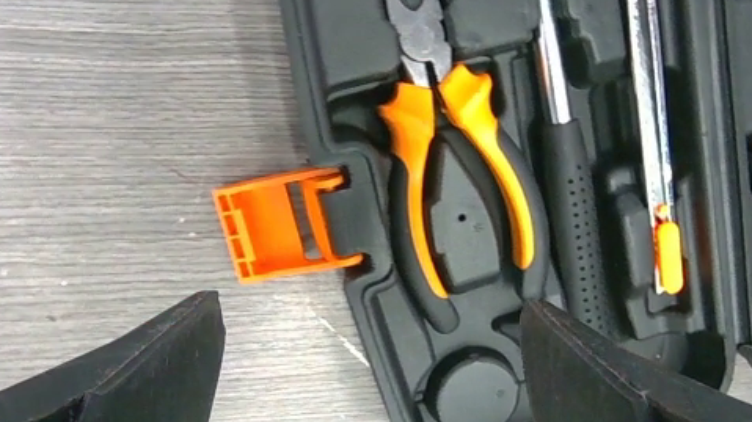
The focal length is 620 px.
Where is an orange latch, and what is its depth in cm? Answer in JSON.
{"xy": [281, 225], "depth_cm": 22.8}
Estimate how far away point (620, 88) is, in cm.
22.2
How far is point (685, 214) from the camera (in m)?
0.24
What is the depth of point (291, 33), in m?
0.19
